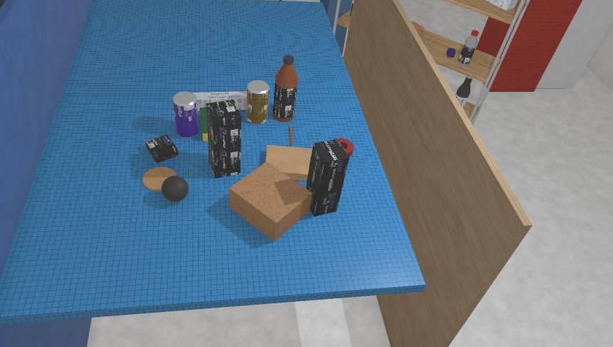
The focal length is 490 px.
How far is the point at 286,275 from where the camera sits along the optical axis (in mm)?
1125

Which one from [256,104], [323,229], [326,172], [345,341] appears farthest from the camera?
[345,341]

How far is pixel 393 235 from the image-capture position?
4.079 ft

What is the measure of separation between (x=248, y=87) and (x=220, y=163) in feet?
0.886

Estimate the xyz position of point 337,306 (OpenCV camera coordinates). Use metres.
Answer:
(0.123, 0.523, 1.917)

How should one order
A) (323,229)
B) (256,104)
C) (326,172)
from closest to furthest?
(326,172), (323,229), (256,104)

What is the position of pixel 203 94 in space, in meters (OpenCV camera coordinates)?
(-0.316, -0.243, 1.497)

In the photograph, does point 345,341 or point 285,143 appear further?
point 345,341

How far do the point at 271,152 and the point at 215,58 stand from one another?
54.3 centimetres

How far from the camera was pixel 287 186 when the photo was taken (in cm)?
122.3

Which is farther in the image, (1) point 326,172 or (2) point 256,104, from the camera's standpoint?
(2) point 256,104

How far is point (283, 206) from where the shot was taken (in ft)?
3.851

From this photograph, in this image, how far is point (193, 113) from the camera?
136.3cm

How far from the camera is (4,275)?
3.430 ft

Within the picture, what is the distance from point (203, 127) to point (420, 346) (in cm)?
96.0

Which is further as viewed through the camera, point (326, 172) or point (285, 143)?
point (285, 143)

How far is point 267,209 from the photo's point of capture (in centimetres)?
116.2

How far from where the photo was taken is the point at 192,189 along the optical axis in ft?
4.197

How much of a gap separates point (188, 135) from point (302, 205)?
0.429m

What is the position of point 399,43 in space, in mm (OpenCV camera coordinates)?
(313, -440, 1652)

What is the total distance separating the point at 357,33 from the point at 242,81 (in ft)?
2.324

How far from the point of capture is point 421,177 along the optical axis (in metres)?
1.504

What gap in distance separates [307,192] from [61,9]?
1001mm
